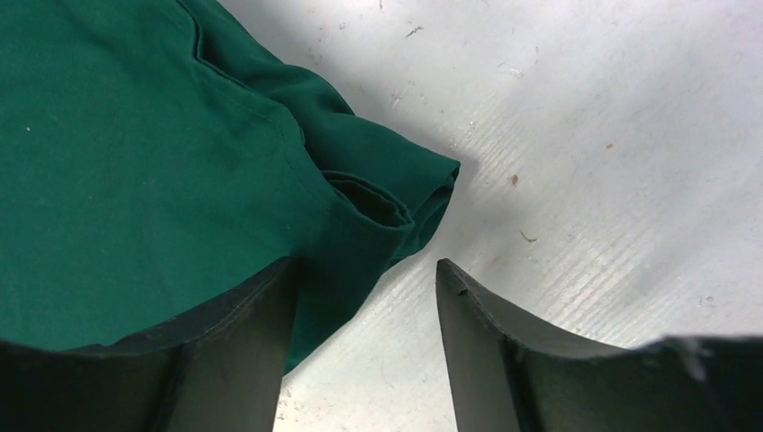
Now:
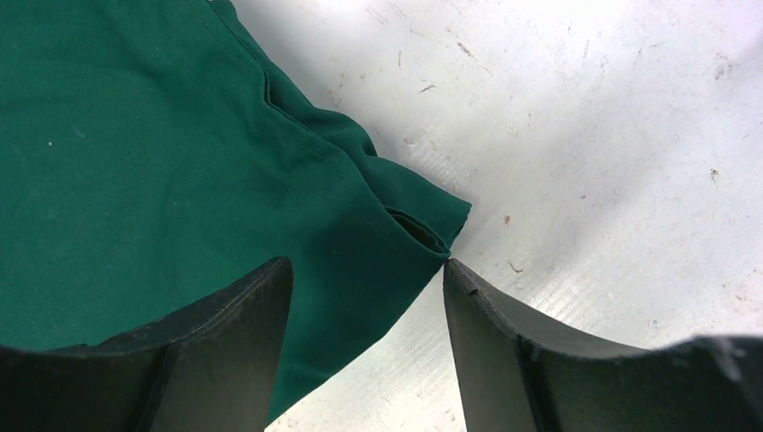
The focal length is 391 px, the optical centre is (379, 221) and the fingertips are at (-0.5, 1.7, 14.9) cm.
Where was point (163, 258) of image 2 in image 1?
[146, 240]
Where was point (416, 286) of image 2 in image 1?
[375, 265]
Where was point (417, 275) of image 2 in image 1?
[372, 252]
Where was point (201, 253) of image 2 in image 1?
[168, 232]
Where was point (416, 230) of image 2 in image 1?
[367, 197]
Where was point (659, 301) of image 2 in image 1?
[716, 272]
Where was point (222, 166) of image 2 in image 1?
[180, 137]
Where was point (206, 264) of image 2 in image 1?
[174, 243]
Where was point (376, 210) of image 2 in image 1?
[313, 175]
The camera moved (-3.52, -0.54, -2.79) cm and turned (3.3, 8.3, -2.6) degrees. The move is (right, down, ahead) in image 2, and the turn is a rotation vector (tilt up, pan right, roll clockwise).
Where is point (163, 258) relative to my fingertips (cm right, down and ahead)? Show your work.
Match in image 1: (146, 240)
Lens distortion: small
Corrected for the turn = (146, 240) rotated by (-3.3, -8.3, 2.6) degrees = (59, 253)
Disparity in x = 59 - 163 = -104 px
Pixels from centre = 59 - 379 = -320 px
Depth = (focal length · move right - pixels from centre · move ahead) / disparity = (391 · (-3.52) - (-320) · (-2.79)) / (-104) = (-1376.32 - 892.8) / (-104) = -2269.12 / (-104) = 21.8 cm
Right of the camera ≈ -12.2 cm
Down from the camera ≈ 2.1 cm
From the fingertips = (right, down, depth) - fingertips = (-12.2, 2.1, 21.8) - (-0.5, 1.7, 14.9) = (-11.7, 0.4, 6.9) cm
Would closing now pinch that exact spot? no
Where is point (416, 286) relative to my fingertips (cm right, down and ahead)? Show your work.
Match in image 1: (375, 265)
Lens distortion: small
Corrected for the turn = (375, 265) rotated by (-3.3, -8.3, 2.6) degrees = (315, 287)
Disparity in x = 315 - 416 = -101 px
Pixels from centre = 315 - 379 = -64 px
Depth = (focal length · move right - pixels from centre · move ahead) / disparity = (391 · (-3.52) - (-64) · (-2.79)) / (-101) = (-1376.32 - 178.56) / (-101) = -1554.88 / (-101) = 15.4 cm
Right of the camera = (x - centre x) · depth / focal length = (416 - 379) · 15.4 / 391 = 1.5 cm
Down from the camera = (y - centre y) · depth / focal length = (286 - 221) · 15.4 / 391 = 2.6 cm
From the fingertips = (right, down, depth) - fingertips = (1.5, 2.6, 15.4) - (-0.5, 1.7, 14.9) = (2.0, 0.9, 0.5) cm
Would closing now pinch that exact spot? yes
